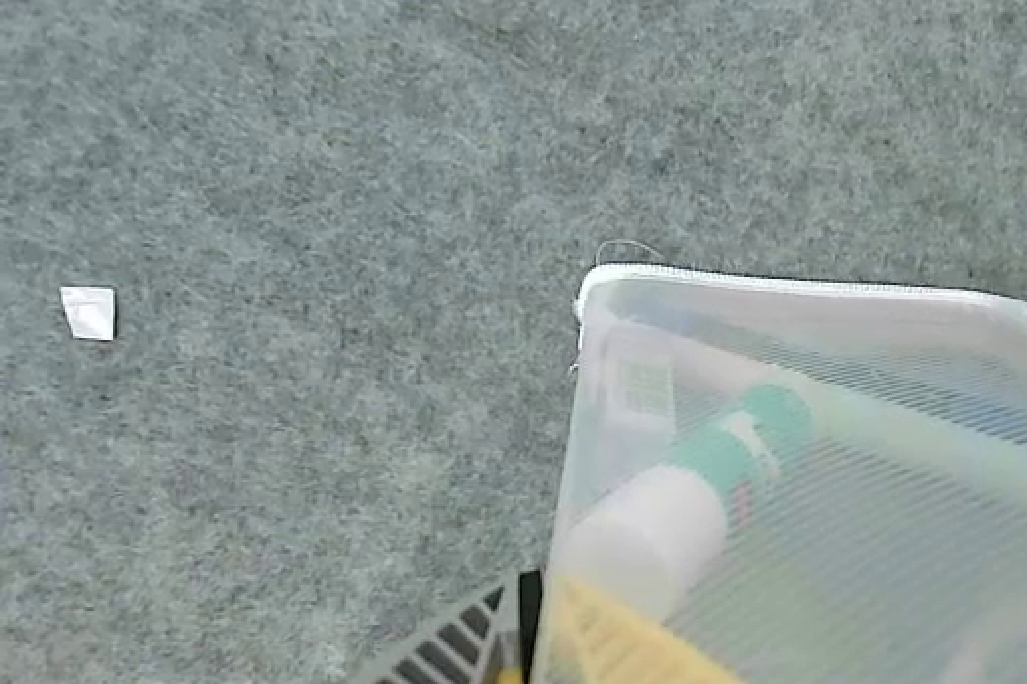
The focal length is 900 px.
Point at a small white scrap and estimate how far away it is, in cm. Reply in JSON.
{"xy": [88, 309], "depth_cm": 24.6}
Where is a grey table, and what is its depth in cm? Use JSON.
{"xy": [295, 192], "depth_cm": 25.0}
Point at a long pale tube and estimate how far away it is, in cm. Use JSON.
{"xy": [948, 459], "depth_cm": 20.3}
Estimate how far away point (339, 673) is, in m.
0.26
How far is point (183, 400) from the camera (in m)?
0.25
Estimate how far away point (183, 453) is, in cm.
25.1
